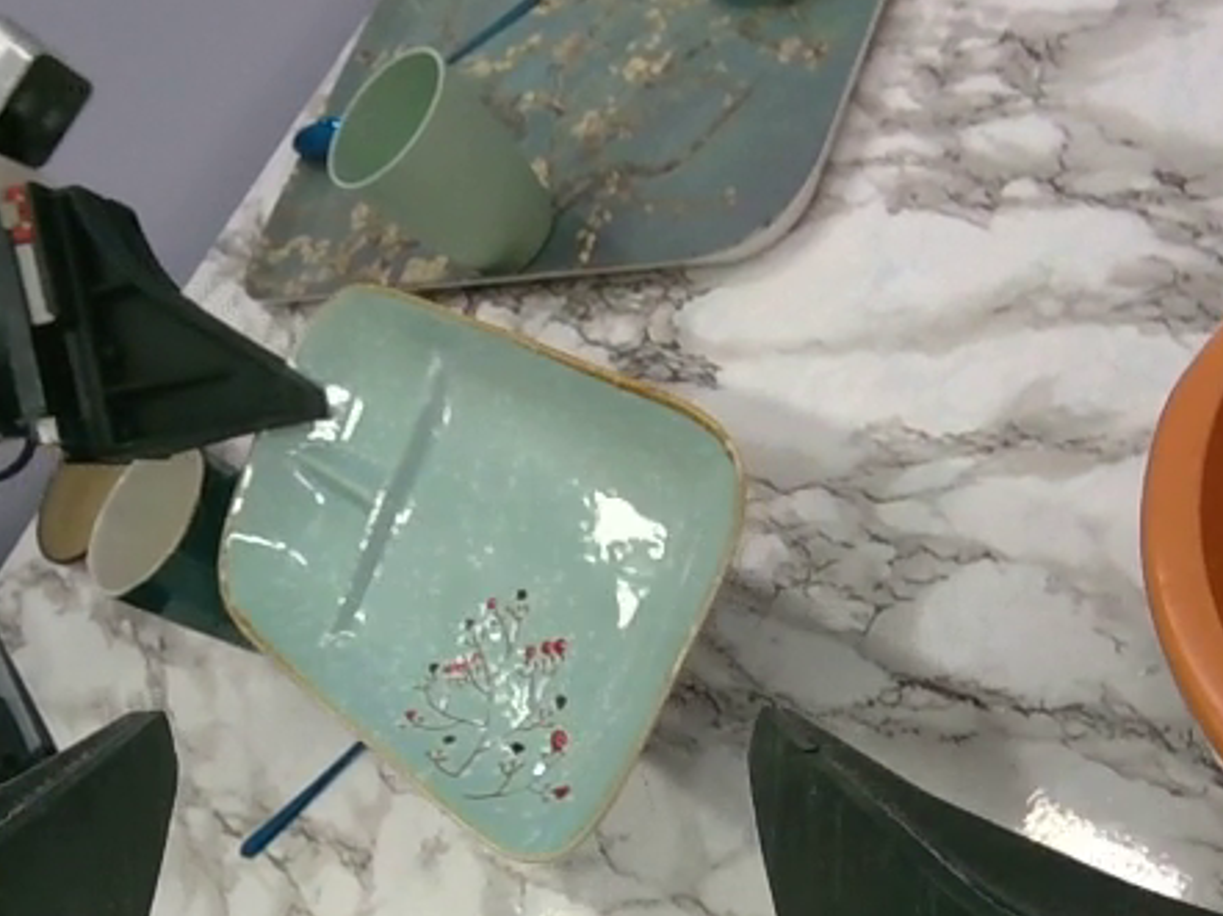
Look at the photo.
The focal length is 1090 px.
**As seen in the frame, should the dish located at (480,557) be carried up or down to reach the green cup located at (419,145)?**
up

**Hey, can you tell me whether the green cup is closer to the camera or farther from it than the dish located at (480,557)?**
farther

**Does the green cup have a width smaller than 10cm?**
yes

